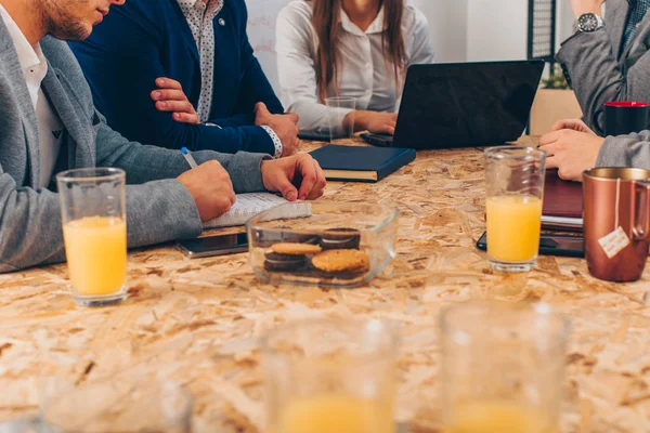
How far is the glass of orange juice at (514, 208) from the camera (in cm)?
109.4
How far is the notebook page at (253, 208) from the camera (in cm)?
143.1
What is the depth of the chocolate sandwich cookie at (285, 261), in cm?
103.1
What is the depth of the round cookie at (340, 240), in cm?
101.1
